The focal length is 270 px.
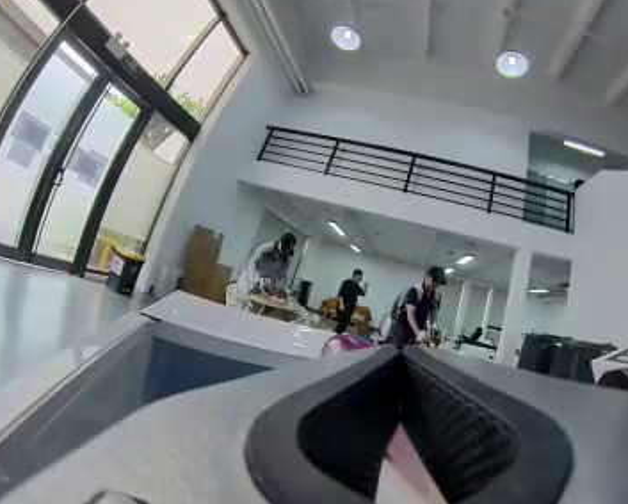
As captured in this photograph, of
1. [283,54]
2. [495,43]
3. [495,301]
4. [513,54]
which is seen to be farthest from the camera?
[495,301]

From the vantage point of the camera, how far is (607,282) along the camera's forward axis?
2.113 m

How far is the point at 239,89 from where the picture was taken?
4.255 meters

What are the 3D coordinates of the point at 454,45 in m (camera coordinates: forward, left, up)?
(3.646, -2.366, 3.890)

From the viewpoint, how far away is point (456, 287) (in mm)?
5921

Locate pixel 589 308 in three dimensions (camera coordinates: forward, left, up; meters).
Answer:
(2.364, -3.571, -0.934)

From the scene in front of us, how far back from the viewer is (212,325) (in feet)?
1.770

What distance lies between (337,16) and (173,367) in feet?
19.046

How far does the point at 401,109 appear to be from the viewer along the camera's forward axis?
4.373 m

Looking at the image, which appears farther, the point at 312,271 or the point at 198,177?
the point at 312,271

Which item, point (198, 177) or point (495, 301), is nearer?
point (198, 177)

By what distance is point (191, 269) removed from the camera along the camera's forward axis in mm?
4594

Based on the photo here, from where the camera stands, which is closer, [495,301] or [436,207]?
[436,207]

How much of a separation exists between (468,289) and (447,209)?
294.5cm

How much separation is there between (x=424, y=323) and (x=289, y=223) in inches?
175.96

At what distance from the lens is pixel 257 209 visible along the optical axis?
18.894ft

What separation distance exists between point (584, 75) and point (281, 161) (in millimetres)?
6281

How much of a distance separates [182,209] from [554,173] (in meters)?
6.736

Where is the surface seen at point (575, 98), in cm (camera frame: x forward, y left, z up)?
(312.1, -502.8, 308.1)

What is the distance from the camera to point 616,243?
6.646 ft

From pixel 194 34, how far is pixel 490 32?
192.86 inches

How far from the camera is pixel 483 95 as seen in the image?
385.1 centimetres

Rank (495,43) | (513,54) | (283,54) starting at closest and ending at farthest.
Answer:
(513,54) < (495,43) < (283,54)
